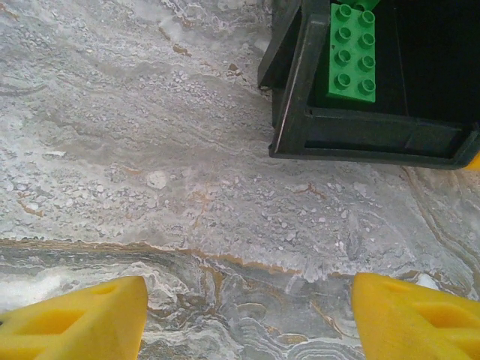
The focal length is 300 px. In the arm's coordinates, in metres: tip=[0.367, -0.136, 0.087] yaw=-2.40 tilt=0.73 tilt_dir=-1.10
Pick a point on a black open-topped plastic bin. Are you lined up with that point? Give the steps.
Black open-topped plastic bin: pixel (422, 121)
Going straight down, the gripper lands at: (217, 276)
Gap right in the picture ≈ 0.101 m
Gap up in the picture ≈ 0.080 m
Picture right, in the arm's axes = (cos(yaw), sin(yaw)) = (cos(-2.40), sin(-2.40)) = (-0.737, -0.675)
Picture up, in the arm's axes = (-sin(yaw), cos(yaw)) = (0.675, -0.737)
Move = gap right × picture right + gap up × picture up = 0.101 × (-0.737, -0.675) + 0.080 × (0.675, -0.737) = (-0.020, -0.127) m
Target = tip + move = (0.367, -0.136) + (-0.020, -0.127) = (0.347, -0.263) m
Length of the move = √((-0.020)² + (-0.127)²) = 0.129 m
Lined up (within 0.02 m)? 0.129 ≥ 0.02, so no
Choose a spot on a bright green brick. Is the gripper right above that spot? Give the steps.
Bright green brick: pixel (352, 28)
Going straight down, the gripper lands at: (217, 276)
Gap right in the picture ≈ 0.080 m
Gap up in the picture ≈ 0.152 m
Picture right, in the arm's axes = (cos(yaw), sin(yaw)) = (cos(-2.40), sin(-2.40)) = (-0.737, -0.675)
Picture up, in the arm's axes = (-sin(yaw), cos(yaw)) = (0.675, -0.737)
Move = gap right × picture right + gap up × picture up = 0.080 × (-0.737, -0.675) + 0.152 × (0.675, -0.737) = (0.044, -0.166) m
Target = tip + move = (0.367, -0.136) + (0.044, -0.166) = (0.411, -0.302) m
Length of the move = √(0.044² + (-0.166)²) = 0.172 m
Lined up (within 0.02 m)? 0.172 ≥ 0.02, so no
